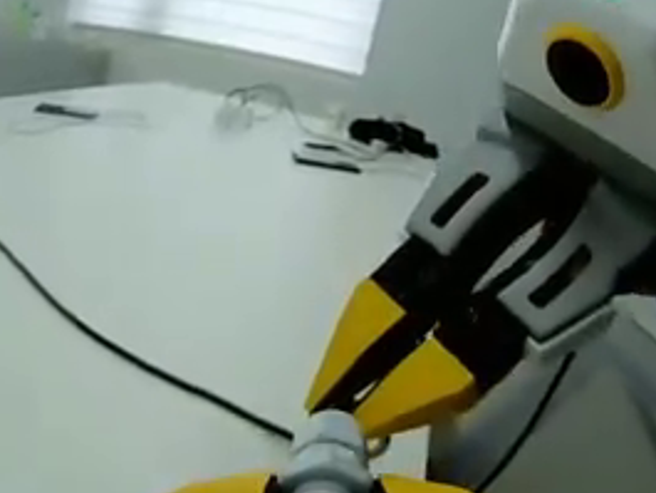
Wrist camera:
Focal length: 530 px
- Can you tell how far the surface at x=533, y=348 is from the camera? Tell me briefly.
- Approximately 6.0 inches.
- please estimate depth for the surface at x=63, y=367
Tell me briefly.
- Close to 14.5 inches.
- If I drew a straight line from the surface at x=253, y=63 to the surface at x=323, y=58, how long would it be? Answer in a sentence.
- The distance is about 13.8 inches.
